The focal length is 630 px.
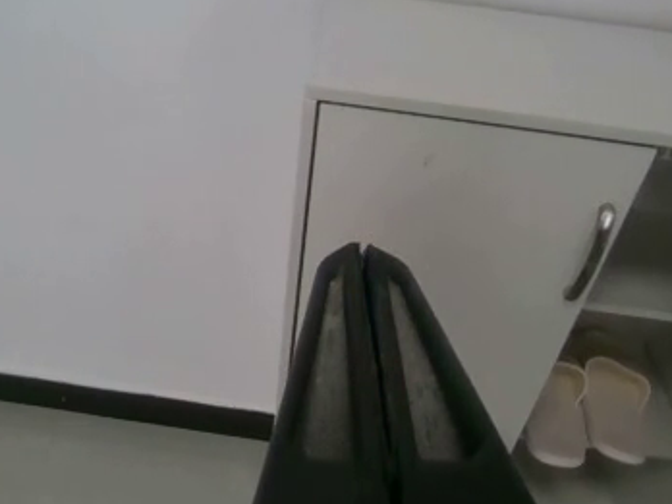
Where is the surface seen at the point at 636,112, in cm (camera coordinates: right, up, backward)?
(23.8, 11.0, -52.5)

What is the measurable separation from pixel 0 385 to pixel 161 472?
35.5 centimetres

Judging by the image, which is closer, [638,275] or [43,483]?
[638,275]

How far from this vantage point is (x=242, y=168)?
0.89 m

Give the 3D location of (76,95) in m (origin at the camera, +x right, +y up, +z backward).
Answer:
(-0.345, 0.207, -0.845)

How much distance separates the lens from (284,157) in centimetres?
86.2

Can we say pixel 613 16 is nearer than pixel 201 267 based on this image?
Yes

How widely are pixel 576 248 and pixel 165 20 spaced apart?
548 mm

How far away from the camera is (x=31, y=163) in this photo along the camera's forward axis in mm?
907

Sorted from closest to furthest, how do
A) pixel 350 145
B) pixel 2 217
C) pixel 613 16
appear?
pixel 350 145 < pixel 613 16 < pixel 2 217

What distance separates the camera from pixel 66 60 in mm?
821

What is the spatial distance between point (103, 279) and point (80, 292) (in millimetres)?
57

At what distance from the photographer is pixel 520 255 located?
57.3cm

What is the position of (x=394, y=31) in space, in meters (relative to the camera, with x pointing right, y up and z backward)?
(0.055, 0.210, -0.629)

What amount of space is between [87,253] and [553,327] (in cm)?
71.2

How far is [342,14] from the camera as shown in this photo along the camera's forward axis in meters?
0.67

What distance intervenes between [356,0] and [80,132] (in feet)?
1.38

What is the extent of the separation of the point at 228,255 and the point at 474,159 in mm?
539

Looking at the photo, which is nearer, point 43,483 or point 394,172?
point 394,172

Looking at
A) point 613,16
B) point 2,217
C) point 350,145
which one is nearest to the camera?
point 350,145

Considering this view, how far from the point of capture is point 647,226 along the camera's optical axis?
2.802 feet

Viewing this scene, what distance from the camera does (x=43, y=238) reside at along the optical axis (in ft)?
3.22

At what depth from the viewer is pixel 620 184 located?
0.53 metres
